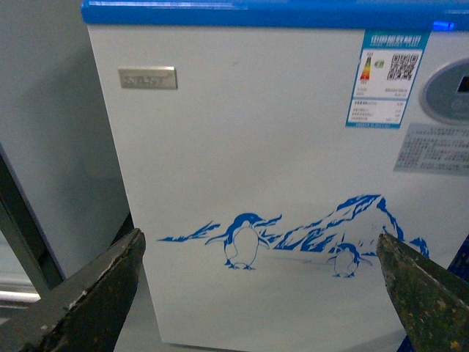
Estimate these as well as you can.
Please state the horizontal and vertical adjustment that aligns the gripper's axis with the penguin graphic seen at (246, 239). Right: 11 millimeters and down: 244 millimeters.
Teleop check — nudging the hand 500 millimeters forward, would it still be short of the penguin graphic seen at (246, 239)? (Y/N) N.
